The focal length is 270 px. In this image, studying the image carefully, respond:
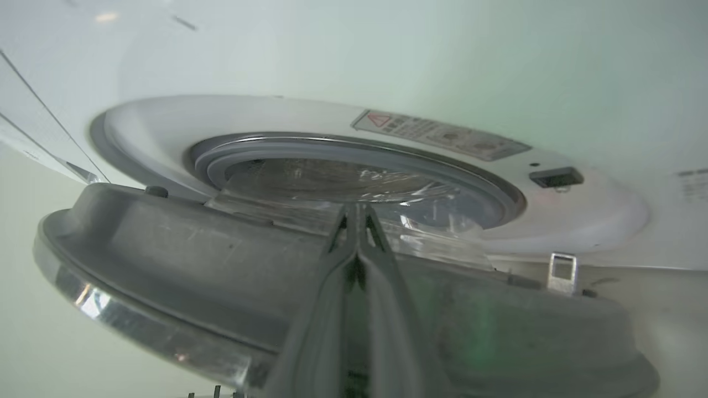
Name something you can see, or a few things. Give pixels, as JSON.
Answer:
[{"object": "rubber ring", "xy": [354, 146]}]

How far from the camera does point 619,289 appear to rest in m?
0.45
